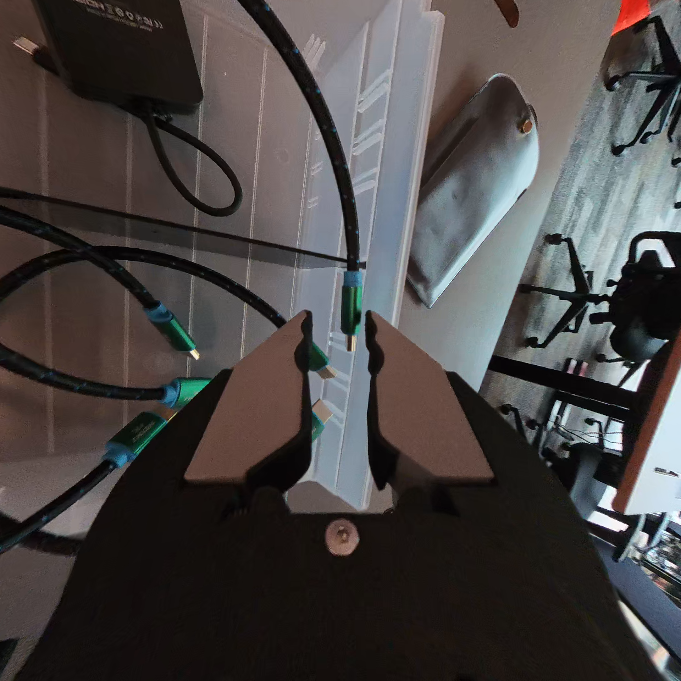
Given the grey pouch @ <475, 191> and the green HDMI plug @ <350, 309>, return the one farther from the camera.
That's the grey pouch.

Given the spot at pixel <46, 468> and the black box @ <117, 48>, return the one farther from the camera.
That's the spot at pixel <46, 468>.

Given the spot at pixel <219, 469> and the spot at pixel <324, 222>, return the one farther from the camera.
That's the spot at pixel <324, 222>.

Tell me the distance between the camera and the spot at pixel <189, 309>.
It's roughly 189 mm from the lens.

